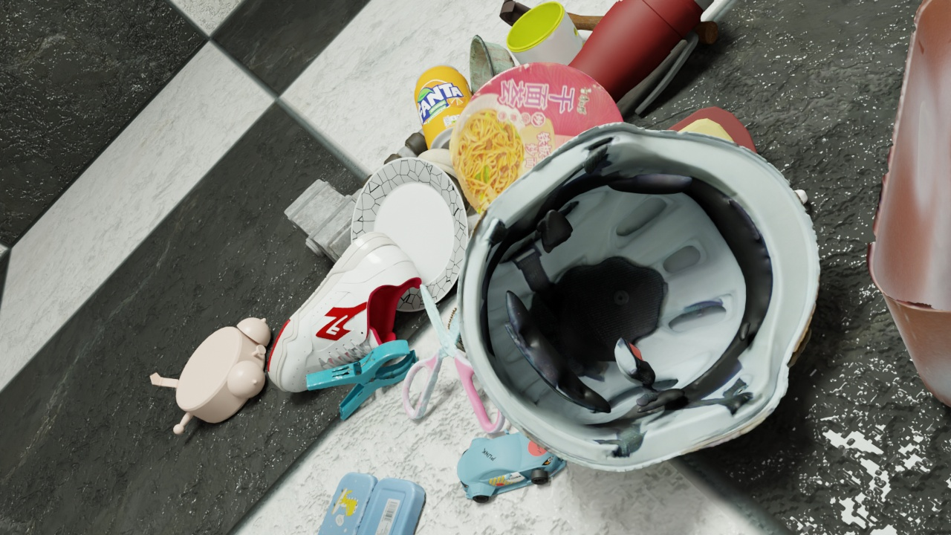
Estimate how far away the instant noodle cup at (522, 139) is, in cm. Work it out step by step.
Opposite edges: (456, 176), (599, 83)
Real size ~ 18.4 cm
Apparent size = sqrt((599 - 456)**2 + (176 - 83)**2) = 171 px
Focal length ~ 680 px
Distance = focal length * real size / apparent size = 680 * 18.4 / 171 = 73.2 cm
